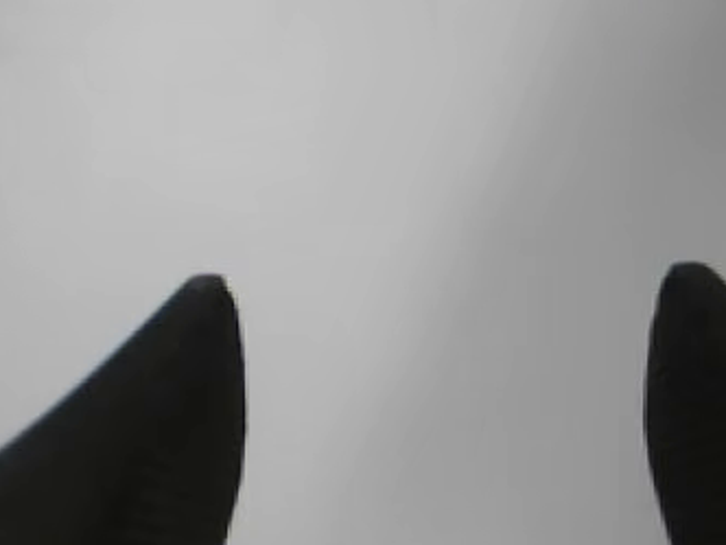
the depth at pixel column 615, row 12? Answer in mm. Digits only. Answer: 313
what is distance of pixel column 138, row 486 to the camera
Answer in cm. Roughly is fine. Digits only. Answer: 9
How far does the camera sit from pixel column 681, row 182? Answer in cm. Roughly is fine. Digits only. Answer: 33
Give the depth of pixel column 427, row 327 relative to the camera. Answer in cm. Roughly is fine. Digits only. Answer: 34
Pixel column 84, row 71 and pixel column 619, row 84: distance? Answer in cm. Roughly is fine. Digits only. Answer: 16
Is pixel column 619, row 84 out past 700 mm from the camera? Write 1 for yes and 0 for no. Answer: 0
